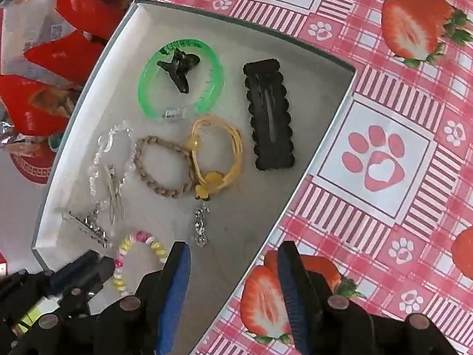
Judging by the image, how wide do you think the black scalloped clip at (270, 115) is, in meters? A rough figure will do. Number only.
0.03

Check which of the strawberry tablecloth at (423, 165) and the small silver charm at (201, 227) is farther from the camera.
small silver charm

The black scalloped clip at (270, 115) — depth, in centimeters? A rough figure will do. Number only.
19

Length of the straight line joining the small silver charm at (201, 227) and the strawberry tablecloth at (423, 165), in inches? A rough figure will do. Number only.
7

